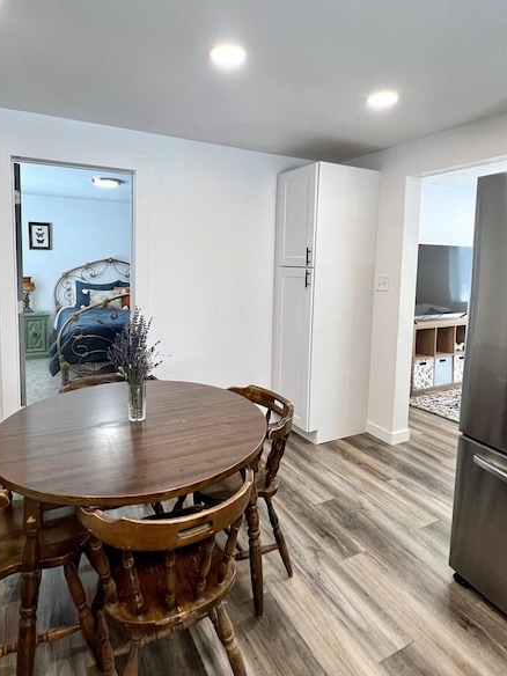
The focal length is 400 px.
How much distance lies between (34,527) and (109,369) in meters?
3.57

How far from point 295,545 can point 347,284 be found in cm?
200

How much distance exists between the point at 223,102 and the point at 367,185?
1.53 meters

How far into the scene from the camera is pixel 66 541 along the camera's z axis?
1.45 meters

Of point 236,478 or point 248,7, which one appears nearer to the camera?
point 248,7

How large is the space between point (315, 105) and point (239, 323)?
1.85 metres

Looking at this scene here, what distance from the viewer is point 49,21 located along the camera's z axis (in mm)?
1456

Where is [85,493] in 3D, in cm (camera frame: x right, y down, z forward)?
(-51, 46, 122)

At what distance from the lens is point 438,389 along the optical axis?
5.24m

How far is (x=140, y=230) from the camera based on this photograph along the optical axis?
2943 millimetres

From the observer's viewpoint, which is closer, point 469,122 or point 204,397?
point 204,397

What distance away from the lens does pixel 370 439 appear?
12.1ft

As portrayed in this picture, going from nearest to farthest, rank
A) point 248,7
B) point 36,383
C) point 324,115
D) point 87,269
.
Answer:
1. point 248,7
2. point 324,115
3. point 36,383
4. point 87,269

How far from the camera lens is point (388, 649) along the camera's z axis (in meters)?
1.75

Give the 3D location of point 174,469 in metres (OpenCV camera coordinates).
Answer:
(-0.27, 0.43, 1.39)

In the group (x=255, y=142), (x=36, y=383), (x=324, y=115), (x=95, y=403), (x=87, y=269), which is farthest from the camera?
(x=87, y=269)

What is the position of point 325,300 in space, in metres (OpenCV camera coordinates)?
(0.58, -0.33, 3.31)

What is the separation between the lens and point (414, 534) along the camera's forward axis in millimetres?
2458

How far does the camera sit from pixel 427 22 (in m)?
1.48

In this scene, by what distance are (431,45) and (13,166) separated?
8.19 feet

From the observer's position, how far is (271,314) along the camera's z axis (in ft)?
12.3

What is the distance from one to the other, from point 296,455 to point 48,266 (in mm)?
4881

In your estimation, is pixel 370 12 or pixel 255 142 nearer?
pixel 370 12
